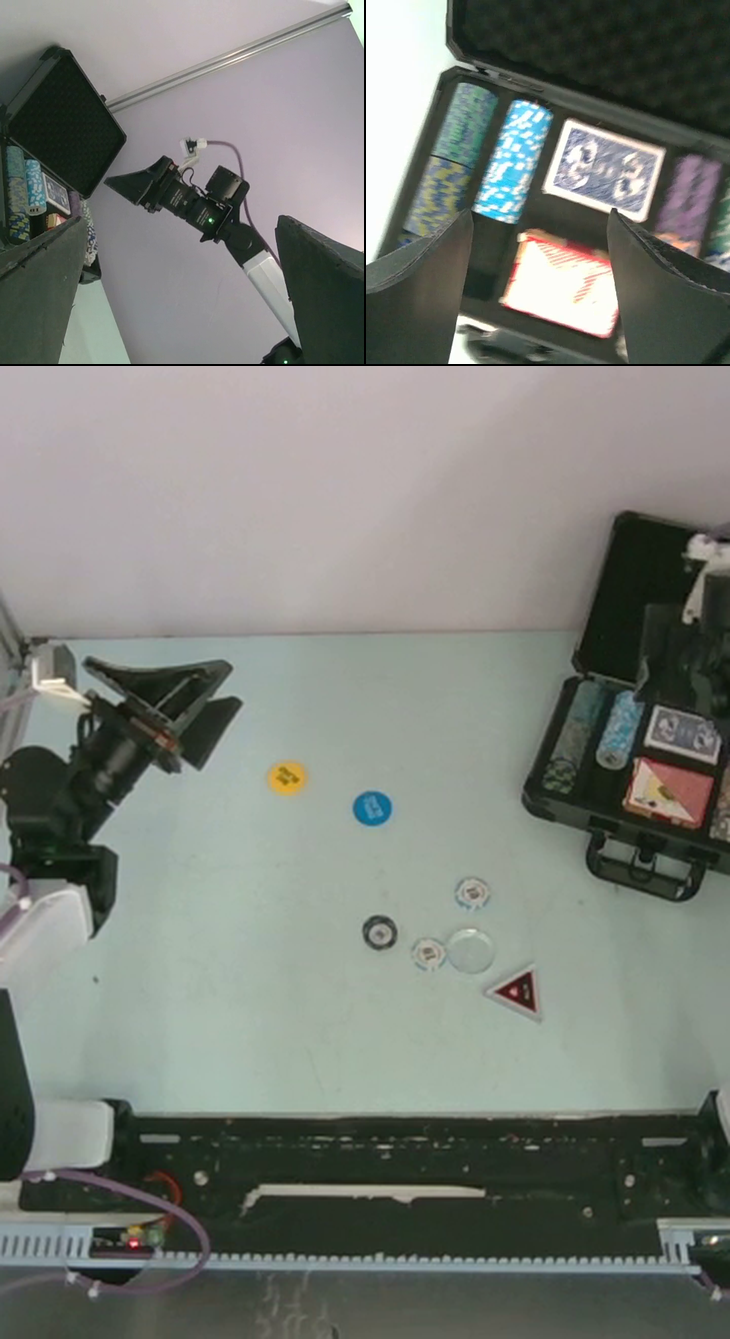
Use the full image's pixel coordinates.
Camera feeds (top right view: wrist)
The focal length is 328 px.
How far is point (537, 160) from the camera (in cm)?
28.6
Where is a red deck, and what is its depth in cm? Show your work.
Location: (563, 282)
Edge pixels: (553, 322), (578, 248)
Apparent size = sqrt((578 - 553)^2 + (322 - 248)^2) = 78 px
Actual size ≈ 6.5 cm
Distance from the camera = focal length * actual size / apparent size = 328 * 6.5 / 78 = 27.3 cm
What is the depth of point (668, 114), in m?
0.29
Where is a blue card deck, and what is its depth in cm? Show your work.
Location: (605, 168)
Edge pixels: (554, 155), (655, 186)
Apparent size = sqrt((655 - 554)^2 + (186 - 155)^2) = 106 px
Actual size ≈ 9.1 cm
Distance from the camera = focal length * actual size / apparent size = 328 * 9.1 / 106 = 28.2 cm
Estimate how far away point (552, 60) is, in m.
0.28
